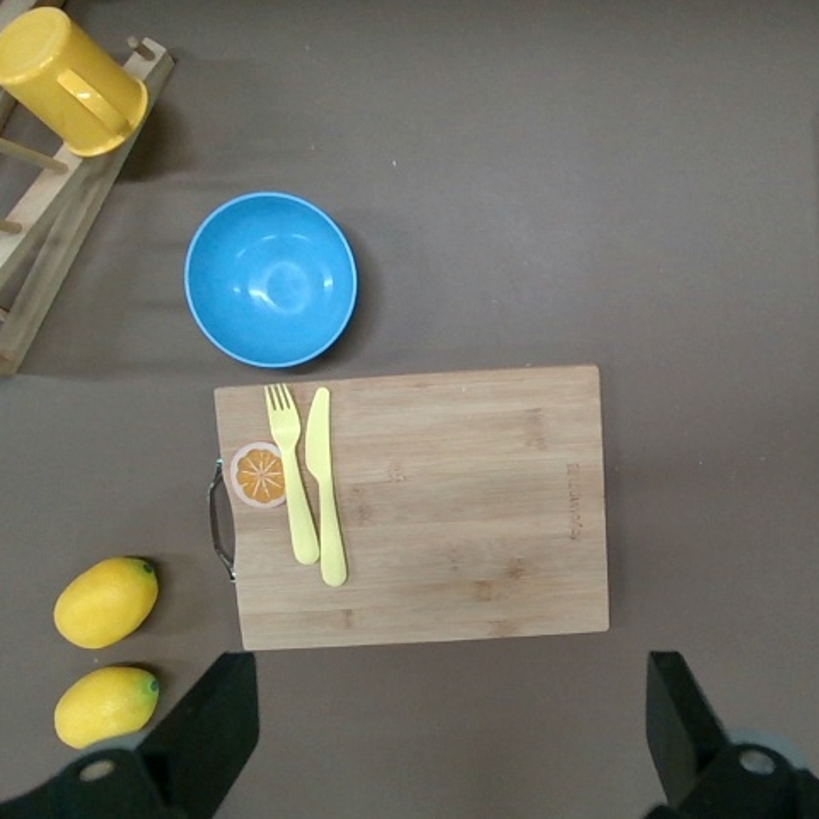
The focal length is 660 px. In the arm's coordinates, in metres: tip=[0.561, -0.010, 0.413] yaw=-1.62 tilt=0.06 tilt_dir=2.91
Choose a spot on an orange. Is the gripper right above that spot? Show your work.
Orange: pixel (256, 473)
Spot straight below the gripper: (488, 420)
Gap right in the image: about -0.200 m
Gap up in the image: about -0.043 m
Image right, in the arm's axes = (cos(yaw), sin(yaw)) = (cos(-1.62), sin(-1.62)) = (-0.049, -0.999)
Image up, in the arm's axes = (-sin(yaw), cos(yaw)) = (0.999, -0.049)
Move = gap right * image right + gap up * image up = -0.200 * (-0.049, -0.999) + (-0.043) * (0.999, -0.049) = (-0.033, 0.202) m
Target = tip + move = (0.561, -0.010) + (-0.033, 0.202) = (0.528, 0.192) m
Distance to move = sqrt((-0.033)^2 + 0.202^2) = 0.205 m
Lined up (within 0.02 m)? 0.205 >= 0.02, so no
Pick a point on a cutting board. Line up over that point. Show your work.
Cutting board: pixel (468, 473)
Spot straight below the gripper: (488, 420)
Gap right in the image: about -0.018 m
Gap up in the image: about -0.046 m
Image right, in the arm's axes = (cos(yaw), sin(yaw)) = (cos(-1.62), sin(-1.62)) = (-0.049, -0.999)
Image up, in the arm's axes = (-sin(yaw), cos(yaw)) = (0.999, -0.049)
Move = gap right * image right + gap up * image up = -0.018 * (-0.049, -0.999) + (-0.046) * (0.999, -0.049) = (-0.045, 0.020) m
Target = tip + move = (0.561, -0.010) + (-0.045, 0.020) = (0.516, 0.010) m
Distance to move = sqrt((-0.045)^2 + 0.020^2) = 0.049 m
Lined up before moving (within 0.02 m)? 0.049 >= 0.02, so no
